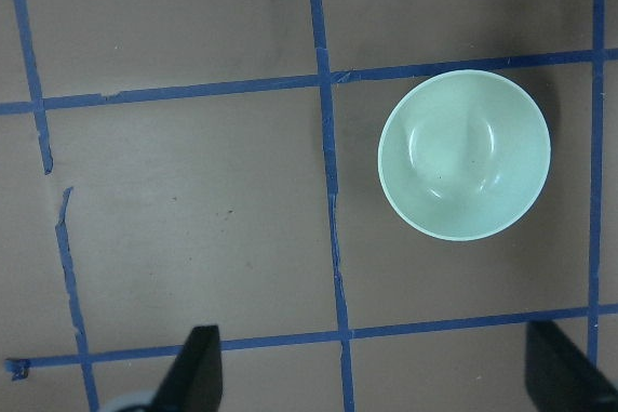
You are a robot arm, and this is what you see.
For pointing at the green bowl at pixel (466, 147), the required shift in the wrist image is up.
In the pointing direction, the distance still to close between the jaws and the green bowl is 11.2 in.
Relative to the jaws, the side-to-side position of the green bowl is 4.1 in right.
